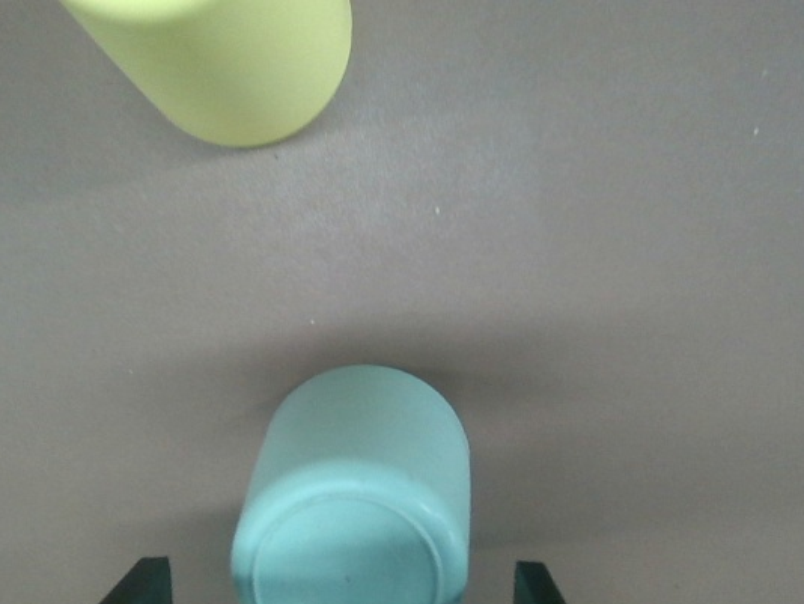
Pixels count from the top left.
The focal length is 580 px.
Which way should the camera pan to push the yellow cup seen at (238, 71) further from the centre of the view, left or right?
right
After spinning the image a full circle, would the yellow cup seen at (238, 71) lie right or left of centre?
left
